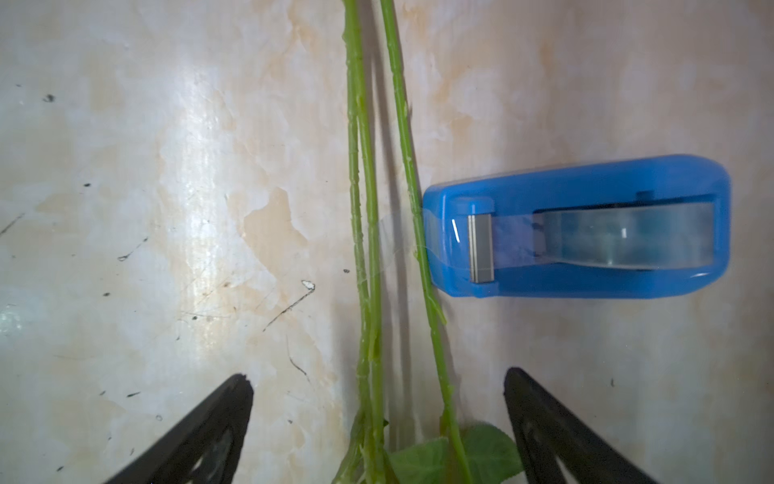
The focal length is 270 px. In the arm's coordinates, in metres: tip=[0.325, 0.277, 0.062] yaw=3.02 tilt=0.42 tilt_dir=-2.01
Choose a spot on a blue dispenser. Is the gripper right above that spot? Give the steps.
Blue dispenser: pixel (622, 229)
Going straight down, the gripper lands at: (365, 325)
Error right in the picture ≈ 0.086 m
Error up in the picture ≈ 0.052 m
Picture right, in the arm's axes = (cos(yaw), sin(yaw)) = (cos(3.02), sin(3.02)) = (-0.993, 0.121)
Picture up, in the arm's axes = (-sin(yaw), cos(yaw)) = (-0.121, -0.993)
Move = error right × picture right + error up × picture up = 0.086 × (-0.993, 0.121) + 0.052 × (-0.121, -0.993) = (-0.092, -0.041) m
New position = tip + move = (0.325, 0.277) + (-0.092, -0.041) = (0.233, 0.236) m
Distance to move = √((-0.092)² + (-0.041)²) = 0.101 m
Lined up (within 0.02 m)? 0.101 ≥ 0.02, so no
